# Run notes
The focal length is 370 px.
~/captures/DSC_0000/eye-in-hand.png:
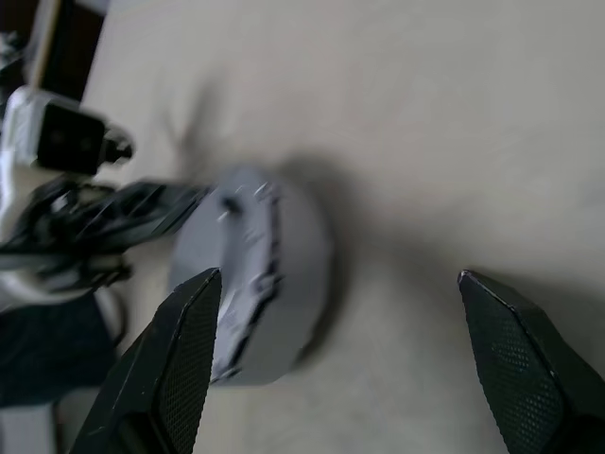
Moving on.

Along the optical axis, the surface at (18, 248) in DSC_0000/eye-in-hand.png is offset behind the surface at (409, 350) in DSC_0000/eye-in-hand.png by 6.3 centimeters.
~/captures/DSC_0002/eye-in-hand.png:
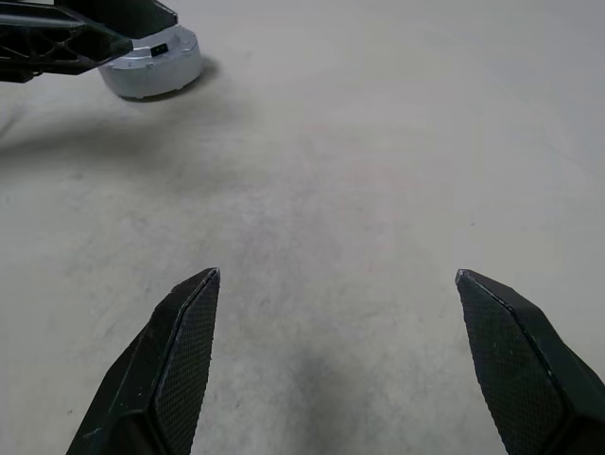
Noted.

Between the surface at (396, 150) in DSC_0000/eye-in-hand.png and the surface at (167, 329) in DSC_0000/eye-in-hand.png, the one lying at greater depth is the surface at (396, 150) in DSC_0000/eye-in-hand.png.
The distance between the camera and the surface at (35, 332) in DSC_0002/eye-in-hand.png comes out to 16.4 centimeters.
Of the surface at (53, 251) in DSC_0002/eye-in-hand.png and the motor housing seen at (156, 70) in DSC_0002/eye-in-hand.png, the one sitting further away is the motor housing seen at (156, 70) in DSC_0002/eye-in-hand.png.
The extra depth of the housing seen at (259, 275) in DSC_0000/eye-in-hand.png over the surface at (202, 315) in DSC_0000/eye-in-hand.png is 2.8 centimeters.
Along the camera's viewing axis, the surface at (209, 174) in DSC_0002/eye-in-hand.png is 23.1 centimeters out.
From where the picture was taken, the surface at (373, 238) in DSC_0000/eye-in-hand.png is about 13.1 centimeters away.
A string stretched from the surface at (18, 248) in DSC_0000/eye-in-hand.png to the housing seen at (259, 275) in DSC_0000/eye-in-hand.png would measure 13.9 centimeters.
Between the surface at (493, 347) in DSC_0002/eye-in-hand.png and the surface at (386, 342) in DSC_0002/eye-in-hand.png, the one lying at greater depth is the surface at (386, 342) in DSC_0002/eye-in-hand.png.
